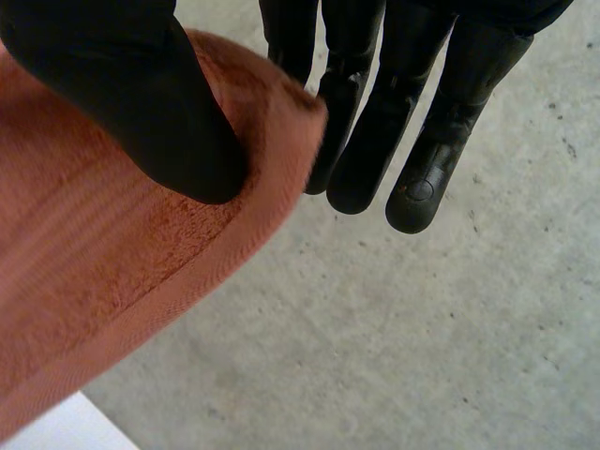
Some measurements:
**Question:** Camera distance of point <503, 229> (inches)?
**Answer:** 23.5 in

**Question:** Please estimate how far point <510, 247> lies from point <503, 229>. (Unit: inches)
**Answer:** 1.3 in

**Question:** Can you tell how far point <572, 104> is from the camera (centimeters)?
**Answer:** 61.8 cm

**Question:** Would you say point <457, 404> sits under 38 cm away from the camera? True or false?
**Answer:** False

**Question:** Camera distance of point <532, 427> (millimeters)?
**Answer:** 579 mm

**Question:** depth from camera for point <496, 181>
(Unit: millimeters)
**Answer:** 600 mm

